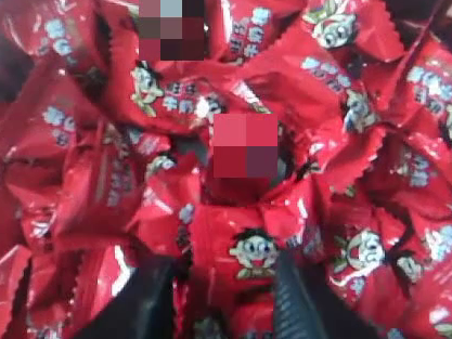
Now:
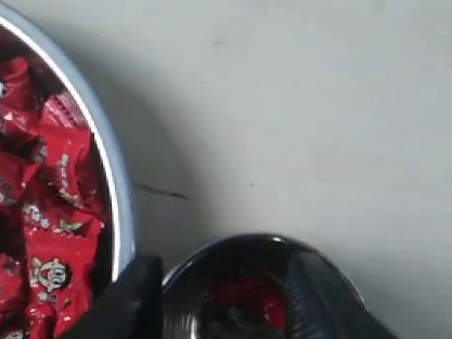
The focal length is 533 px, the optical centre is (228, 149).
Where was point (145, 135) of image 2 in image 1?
out of view
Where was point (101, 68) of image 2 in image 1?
out of view
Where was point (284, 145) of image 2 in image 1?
out of view
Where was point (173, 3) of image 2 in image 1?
out of view
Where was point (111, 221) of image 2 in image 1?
out of view
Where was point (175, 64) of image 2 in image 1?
out of view
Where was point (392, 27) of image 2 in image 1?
out of view
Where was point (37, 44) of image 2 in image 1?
out of view
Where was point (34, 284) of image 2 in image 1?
out of view
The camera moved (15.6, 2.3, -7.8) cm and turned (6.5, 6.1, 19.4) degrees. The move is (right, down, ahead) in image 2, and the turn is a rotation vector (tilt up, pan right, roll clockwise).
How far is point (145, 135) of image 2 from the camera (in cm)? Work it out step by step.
In image 1: out of view, so can't triangulate
Depth ≈ 24.1 cm
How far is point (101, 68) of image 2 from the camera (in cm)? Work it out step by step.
In image 1: out of view, so can't triangulate
Depth ≈ 24.9 cm
